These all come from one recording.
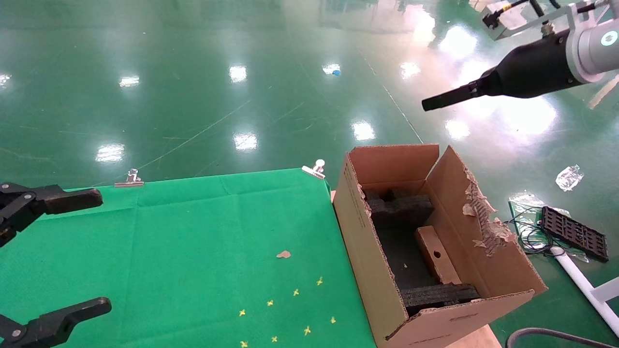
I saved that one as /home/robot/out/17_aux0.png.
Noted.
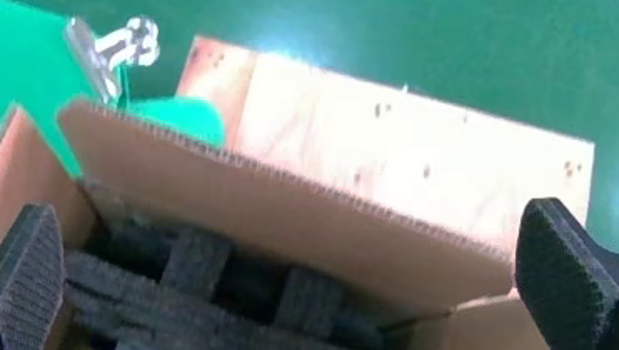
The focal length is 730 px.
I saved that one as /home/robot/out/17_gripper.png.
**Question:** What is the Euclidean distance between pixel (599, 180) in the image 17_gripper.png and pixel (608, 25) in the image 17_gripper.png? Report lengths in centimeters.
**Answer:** Roughly 12.0 cm.

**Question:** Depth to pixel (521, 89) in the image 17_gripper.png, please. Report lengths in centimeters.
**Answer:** The camera is 54.6 cm from pixel (521, 89) in the image 17_gripper.png.

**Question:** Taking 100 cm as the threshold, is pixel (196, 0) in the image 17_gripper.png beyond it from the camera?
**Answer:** No

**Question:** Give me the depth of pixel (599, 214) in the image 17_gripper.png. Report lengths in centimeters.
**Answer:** Pixel (599, 214) in the image 17_gripper.png sits about 53.3 cm away.

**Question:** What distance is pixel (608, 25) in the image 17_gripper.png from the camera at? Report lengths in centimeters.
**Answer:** 56.5 cm, roughly.

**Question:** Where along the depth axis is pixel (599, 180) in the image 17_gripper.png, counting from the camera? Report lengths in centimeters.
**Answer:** 53.7 cm.

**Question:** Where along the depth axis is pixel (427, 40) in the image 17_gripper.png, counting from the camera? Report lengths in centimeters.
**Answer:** Close to 54.5 cm.

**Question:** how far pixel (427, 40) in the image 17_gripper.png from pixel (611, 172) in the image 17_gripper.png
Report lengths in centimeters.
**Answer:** It's about 16.1 cm.

